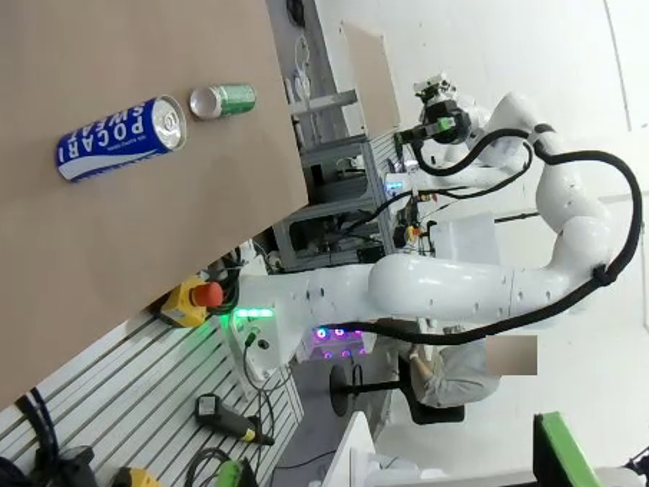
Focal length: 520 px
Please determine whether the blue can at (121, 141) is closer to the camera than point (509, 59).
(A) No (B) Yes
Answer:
(B)
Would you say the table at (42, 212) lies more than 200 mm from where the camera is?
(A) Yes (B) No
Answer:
(A)
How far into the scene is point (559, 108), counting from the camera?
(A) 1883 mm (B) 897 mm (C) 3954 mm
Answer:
(C)
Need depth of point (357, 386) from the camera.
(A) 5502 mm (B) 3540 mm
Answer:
(B)
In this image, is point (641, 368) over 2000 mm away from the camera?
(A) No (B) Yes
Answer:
(B)
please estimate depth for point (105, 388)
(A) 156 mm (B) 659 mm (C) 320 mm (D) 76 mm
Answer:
(B)
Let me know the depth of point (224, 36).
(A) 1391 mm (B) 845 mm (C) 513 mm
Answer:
(B)
